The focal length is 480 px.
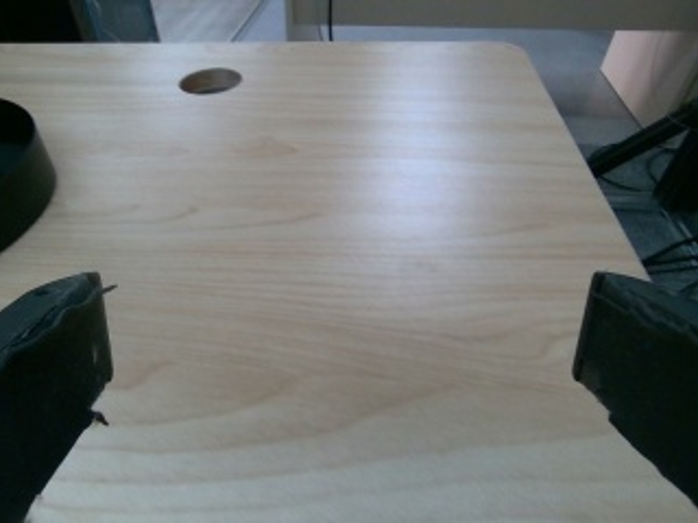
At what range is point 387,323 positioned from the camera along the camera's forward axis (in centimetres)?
19.6

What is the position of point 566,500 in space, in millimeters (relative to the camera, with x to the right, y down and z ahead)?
(65, 72, 149)

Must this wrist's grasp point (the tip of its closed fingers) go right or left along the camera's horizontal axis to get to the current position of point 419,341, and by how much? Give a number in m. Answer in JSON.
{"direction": "right", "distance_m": 0.030}

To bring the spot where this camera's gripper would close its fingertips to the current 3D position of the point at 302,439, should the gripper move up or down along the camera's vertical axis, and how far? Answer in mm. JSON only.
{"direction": "down", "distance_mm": 54}

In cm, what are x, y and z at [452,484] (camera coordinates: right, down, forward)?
(3.2, 6.9, 15.1)

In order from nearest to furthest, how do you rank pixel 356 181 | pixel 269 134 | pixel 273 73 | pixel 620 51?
pixel 356 181 < pixel 269 134 < pixel 273 73 < pixel 620 51

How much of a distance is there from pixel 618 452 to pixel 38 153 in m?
0.292

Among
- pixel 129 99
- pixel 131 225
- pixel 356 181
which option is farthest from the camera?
pixel 129 99

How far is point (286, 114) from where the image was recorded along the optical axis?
12.79 inches

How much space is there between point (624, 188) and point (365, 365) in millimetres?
1429

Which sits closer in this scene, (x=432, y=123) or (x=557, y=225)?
(x=557, y=225)

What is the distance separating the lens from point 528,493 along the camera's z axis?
0.150 m

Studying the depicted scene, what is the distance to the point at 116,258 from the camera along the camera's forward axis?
0.219m

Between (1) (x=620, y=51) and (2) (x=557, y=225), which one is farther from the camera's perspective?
(1) (x=620, y=51)

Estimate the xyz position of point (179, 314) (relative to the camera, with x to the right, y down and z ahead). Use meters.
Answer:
(-0.072, 0.023, 0.195)

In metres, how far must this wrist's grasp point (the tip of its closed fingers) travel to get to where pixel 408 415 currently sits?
0.075

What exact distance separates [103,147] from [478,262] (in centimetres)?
24.0

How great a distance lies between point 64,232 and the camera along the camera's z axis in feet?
0.762

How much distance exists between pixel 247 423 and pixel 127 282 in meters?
0.094

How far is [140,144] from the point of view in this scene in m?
0.295

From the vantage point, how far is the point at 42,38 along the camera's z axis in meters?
1.245

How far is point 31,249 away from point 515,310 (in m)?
0.229

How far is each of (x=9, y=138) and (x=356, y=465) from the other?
294mm

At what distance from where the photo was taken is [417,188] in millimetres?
263

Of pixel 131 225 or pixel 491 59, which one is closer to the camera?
pixel 131 225

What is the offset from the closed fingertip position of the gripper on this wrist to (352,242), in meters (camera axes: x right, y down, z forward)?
(0.003, -0.015, 0.117)

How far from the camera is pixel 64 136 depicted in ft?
0.993
